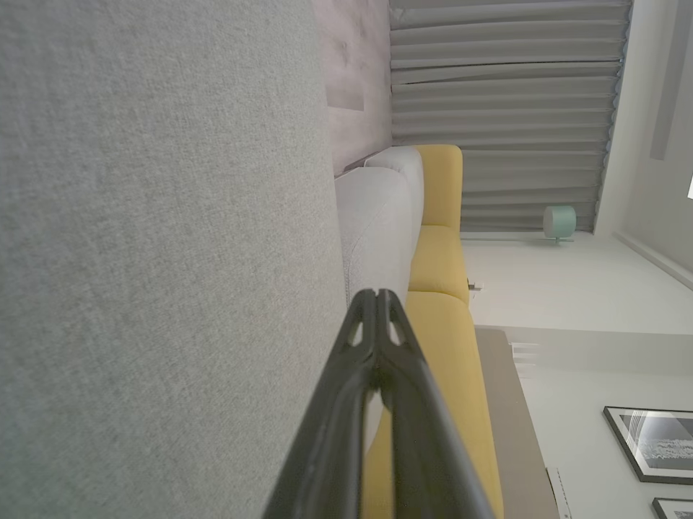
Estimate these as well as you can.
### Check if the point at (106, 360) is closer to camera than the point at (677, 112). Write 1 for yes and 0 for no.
1

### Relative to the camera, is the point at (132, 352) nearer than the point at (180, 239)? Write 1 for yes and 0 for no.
1

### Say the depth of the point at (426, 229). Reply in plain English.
269 centimeters from the camera.

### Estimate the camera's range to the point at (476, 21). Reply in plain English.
Maybe 298 centimeters.

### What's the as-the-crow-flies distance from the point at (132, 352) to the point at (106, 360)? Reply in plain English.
Straight line: 1 centimeter.

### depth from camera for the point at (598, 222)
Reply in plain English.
I'd say 328 centimeters.

